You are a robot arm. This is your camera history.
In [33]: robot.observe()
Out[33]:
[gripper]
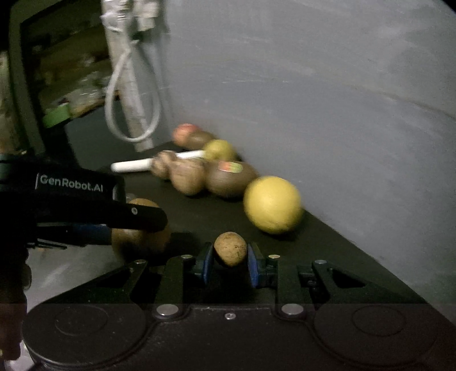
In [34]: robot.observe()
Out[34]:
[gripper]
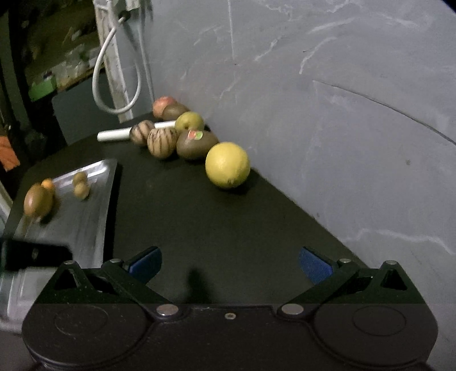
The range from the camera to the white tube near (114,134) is 416 millimeters.
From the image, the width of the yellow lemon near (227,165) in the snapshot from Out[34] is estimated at 54 millimeters.
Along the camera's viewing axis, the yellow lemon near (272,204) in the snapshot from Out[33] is 191 millimeters out.
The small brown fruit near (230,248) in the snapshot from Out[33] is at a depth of 139 millimeters.
